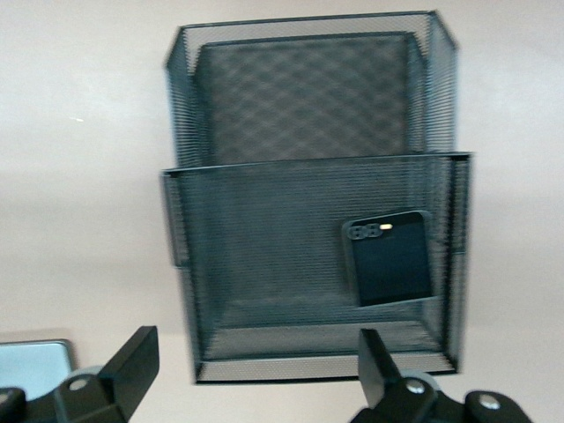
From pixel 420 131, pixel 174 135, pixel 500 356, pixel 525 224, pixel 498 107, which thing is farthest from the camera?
pixel 500 356

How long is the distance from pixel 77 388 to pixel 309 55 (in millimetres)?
384

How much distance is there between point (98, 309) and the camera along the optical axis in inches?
18.40

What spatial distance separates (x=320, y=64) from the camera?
395mm

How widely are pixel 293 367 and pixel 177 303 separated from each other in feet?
0.687

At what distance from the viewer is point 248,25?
37.9 cm

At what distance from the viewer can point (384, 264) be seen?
299 mm

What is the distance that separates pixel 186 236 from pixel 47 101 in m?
0.274

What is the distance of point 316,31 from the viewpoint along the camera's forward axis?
0.384 m

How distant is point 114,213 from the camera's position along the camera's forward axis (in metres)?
0.439

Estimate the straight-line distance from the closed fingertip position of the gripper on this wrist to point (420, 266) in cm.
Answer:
18.8

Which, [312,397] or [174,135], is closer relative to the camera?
[174,135]

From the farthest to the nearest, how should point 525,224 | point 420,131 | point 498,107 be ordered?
point 525,224 > point 498,107 > point 420,131

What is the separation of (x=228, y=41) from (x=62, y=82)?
0.687 feet

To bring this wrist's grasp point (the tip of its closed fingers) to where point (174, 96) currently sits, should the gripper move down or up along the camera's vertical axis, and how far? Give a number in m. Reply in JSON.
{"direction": "up", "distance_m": 0.159}

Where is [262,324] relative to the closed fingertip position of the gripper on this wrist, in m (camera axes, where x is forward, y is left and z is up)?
(0.243, 0.015, -0.074)

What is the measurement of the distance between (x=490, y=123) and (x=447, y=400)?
399mm

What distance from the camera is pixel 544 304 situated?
0.453 meters

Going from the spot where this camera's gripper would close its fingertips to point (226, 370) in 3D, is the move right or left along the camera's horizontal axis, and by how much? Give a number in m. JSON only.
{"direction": "left", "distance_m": 0.045}

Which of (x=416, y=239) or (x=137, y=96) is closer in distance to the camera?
(x=416, y=239)

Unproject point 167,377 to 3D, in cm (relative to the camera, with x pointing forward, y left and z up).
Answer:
(48.8, 16.8, -23.8)

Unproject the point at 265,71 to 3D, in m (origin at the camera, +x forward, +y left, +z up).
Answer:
(0.397, 0.022, 0.165)

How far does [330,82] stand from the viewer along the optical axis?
399 millimetres

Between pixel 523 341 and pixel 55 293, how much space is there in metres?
0.647

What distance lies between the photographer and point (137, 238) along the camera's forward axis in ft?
1.462

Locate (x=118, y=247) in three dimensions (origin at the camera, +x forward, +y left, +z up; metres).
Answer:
(0.448, 0.219, -0.045)

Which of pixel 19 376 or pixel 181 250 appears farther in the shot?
pixel 19 376
